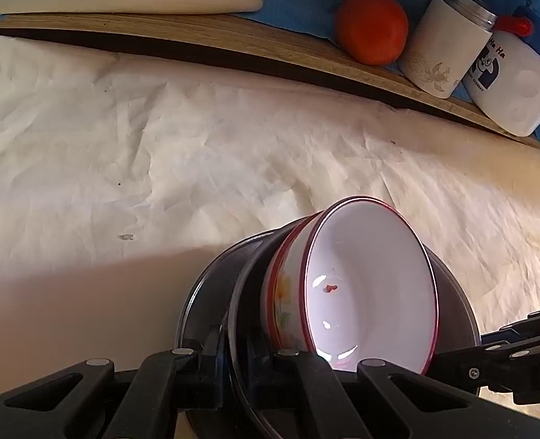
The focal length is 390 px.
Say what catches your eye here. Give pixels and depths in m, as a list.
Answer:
- orange fruit (373,28): 0.307 m
- white rolling pin (124,1): 0.257 m
- wooden board (182,25): 0.280 m
- white bottle (522,75): 0.325 m
- white cup (441,43): 0.313 m
- cream cloth (130,153): 0.258 m

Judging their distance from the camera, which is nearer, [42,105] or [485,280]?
[42,105]

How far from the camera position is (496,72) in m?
0.344

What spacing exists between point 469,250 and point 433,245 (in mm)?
45

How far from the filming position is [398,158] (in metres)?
0.367

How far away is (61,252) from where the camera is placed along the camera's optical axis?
190 millimetres

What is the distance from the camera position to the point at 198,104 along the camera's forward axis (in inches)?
12.44

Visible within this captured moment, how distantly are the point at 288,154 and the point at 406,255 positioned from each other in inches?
6.22

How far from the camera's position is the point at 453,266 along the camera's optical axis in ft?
0.972

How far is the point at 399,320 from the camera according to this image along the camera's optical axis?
17.6 cm

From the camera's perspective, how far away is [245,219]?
25.1 cm

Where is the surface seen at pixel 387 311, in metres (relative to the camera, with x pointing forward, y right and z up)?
(0.179, 0.057, -0.043)

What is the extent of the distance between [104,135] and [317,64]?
0.185 m

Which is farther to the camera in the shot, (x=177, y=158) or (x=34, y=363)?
(x=177, y=158)

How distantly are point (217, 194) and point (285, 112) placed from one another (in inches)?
5.06

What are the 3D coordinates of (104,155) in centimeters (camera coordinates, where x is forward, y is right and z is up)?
(24.9, -11.2, 4.5)

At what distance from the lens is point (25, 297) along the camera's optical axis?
16.4 cm
